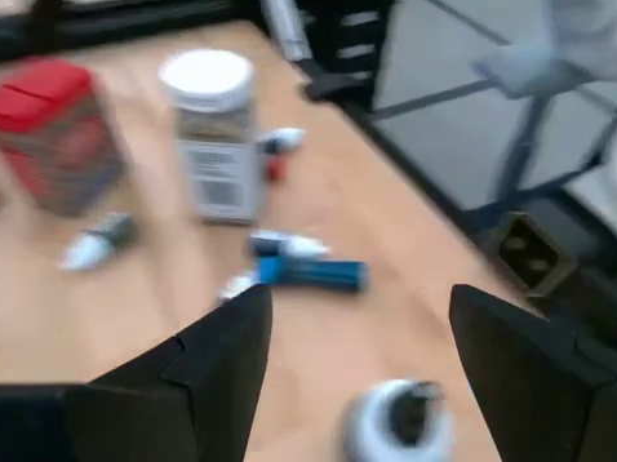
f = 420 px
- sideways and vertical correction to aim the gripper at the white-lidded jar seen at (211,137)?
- Slide 7.4 cm to the left and 2.6 cm up.
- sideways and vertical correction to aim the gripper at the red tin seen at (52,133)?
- Slide 17.4 cm to the left and 2.7 cm up.
